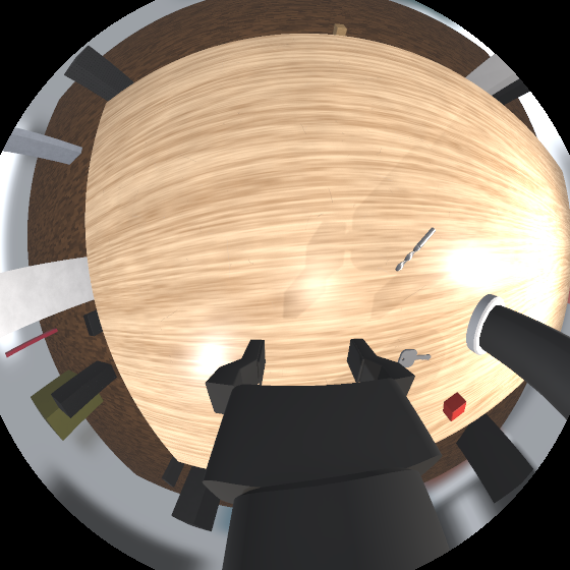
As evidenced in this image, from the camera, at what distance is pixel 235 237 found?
0.171m

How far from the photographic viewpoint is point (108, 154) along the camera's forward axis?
15.0 centimetres

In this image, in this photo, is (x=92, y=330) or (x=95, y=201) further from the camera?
(x=92, y=330)

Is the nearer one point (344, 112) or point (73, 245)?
point (344, 112)

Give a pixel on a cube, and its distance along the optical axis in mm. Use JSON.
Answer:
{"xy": [454, 406], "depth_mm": 182}

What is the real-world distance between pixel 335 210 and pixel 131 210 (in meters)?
0.226

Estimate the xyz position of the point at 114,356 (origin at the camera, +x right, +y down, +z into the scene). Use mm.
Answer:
(-271, 114, 210)

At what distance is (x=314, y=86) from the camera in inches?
5.24

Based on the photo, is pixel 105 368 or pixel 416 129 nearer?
pixel 416 129

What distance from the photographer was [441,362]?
19.1cm

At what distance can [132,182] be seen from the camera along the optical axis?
0.526 feet

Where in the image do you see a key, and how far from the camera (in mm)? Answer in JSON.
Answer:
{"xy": [411, 357], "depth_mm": 186}

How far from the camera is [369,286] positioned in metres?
0.175

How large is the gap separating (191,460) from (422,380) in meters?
0.459

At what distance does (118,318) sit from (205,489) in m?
1.980

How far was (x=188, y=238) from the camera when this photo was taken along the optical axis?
0.565 ft

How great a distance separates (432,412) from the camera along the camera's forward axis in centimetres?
21.1

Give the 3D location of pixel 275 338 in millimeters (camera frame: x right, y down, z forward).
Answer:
(-10, 53, 189)

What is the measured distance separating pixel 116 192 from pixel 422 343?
42.5 centimetres
